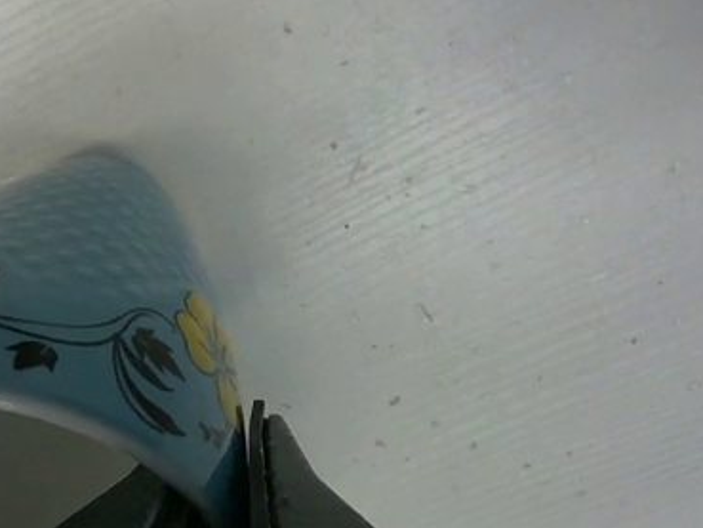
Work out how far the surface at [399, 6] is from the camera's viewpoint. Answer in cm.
19.0 centimeters
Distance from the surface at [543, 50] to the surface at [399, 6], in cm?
3.9 centimeters
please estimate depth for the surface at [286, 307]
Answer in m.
0.212 meters
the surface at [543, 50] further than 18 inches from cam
No
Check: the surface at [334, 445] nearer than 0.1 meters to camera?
No
